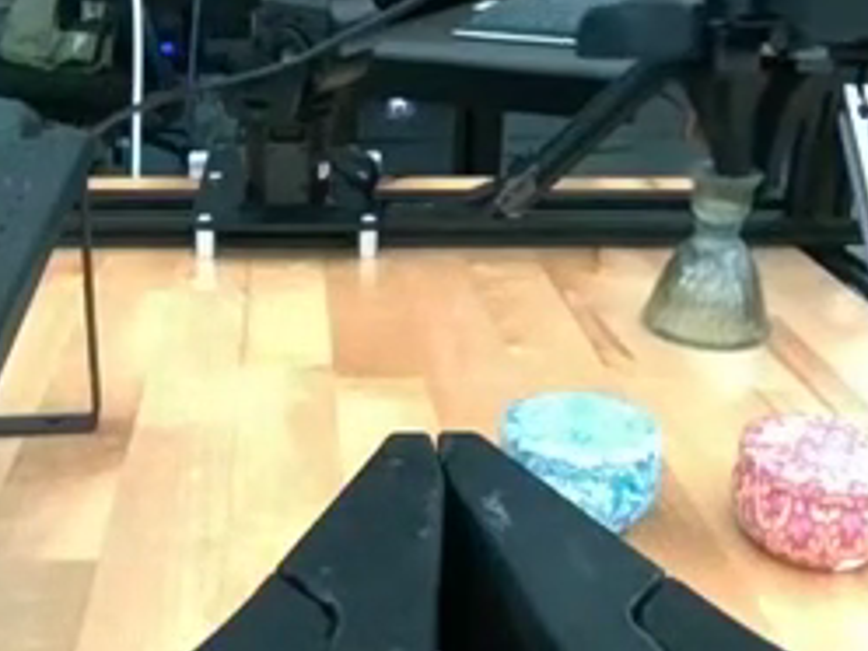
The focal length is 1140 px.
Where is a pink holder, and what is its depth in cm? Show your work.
Location: (820, 477)
Opposite edges: (815, 568), (828, 419)
Size in the image = √((828 - 815)² + (568 - 419)²) = 150 px
Actual size ≈ 5.9 cm
Distance = focal length × actual size / size in the image = 1140 × 5.9 / 150 = 44.8 cm
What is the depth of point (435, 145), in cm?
115.3
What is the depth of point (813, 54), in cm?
59.0
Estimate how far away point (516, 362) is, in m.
0.592
